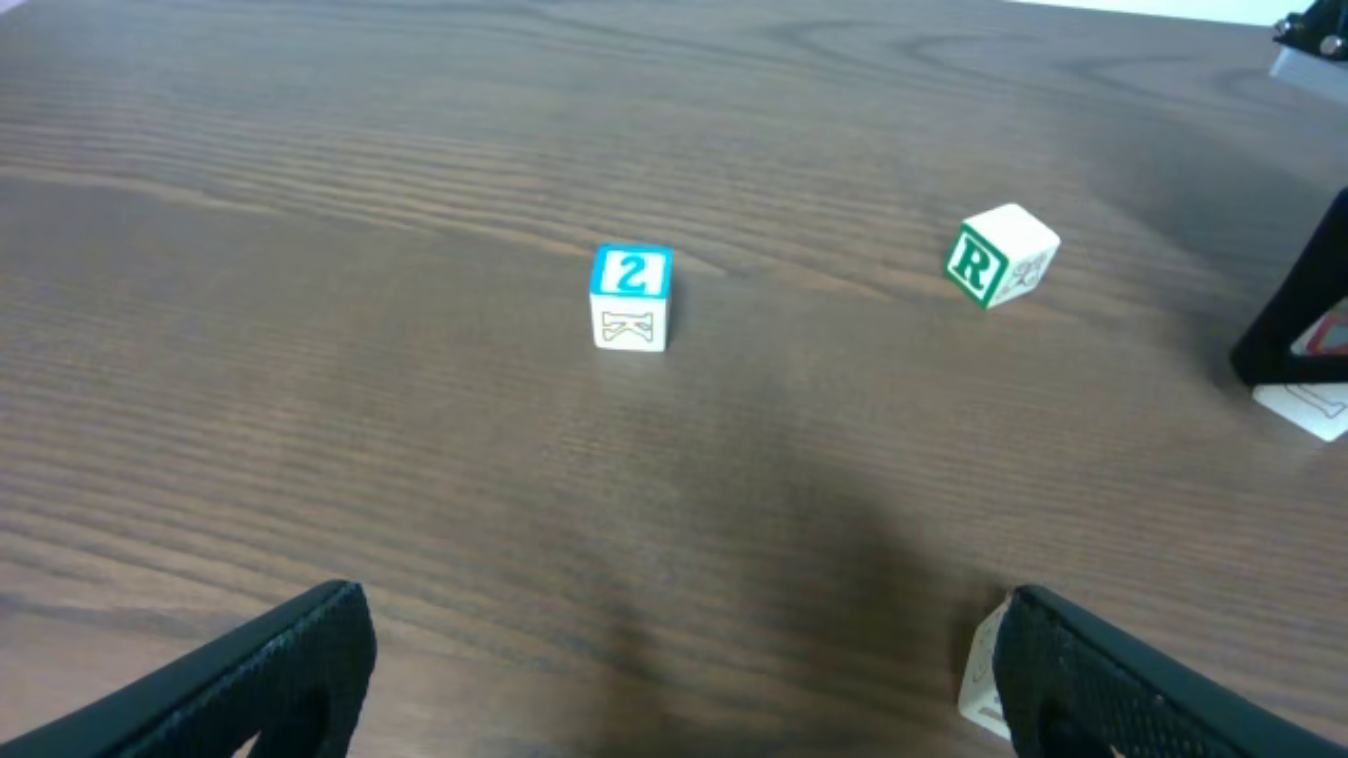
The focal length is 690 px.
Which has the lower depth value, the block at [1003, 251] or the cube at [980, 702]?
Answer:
the cube
